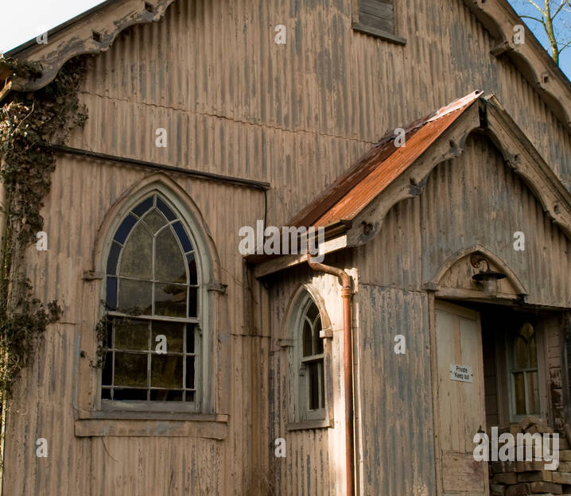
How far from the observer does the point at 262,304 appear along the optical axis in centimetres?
1021

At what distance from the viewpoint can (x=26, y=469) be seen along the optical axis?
324 inches

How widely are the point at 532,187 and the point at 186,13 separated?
4.61 meters

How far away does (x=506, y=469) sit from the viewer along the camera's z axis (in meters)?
10.8

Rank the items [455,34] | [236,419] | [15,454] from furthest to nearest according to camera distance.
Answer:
[455,34]
[236,419]
[15,454]

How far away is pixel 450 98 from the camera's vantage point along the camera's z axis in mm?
12714

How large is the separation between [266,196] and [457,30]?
14.9 feet

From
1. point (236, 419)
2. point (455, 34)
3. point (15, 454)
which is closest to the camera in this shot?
point (15, 454)

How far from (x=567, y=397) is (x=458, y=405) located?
1.63 meters

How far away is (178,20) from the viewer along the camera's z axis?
10.4 meters

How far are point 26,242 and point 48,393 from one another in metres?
1.52

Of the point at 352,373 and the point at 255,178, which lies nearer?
the point at 352,373

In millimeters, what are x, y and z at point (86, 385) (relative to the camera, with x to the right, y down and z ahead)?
(-2025, 1395, 8822)

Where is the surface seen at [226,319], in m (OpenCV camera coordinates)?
(-0.67, 0.82, 9.90)

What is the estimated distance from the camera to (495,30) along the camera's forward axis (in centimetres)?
1321

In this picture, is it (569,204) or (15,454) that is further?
(569,204)

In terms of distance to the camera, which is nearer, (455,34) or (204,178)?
(204,178)

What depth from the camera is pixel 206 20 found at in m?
10.6

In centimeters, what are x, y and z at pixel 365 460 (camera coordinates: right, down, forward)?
(78, 208, 847)

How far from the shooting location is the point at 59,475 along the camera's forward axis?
331 inches

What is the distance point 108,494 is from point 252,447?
1.81m

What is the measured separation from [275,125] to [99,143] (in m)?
2.38

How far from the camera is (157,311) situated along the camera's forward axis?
9.52 metres
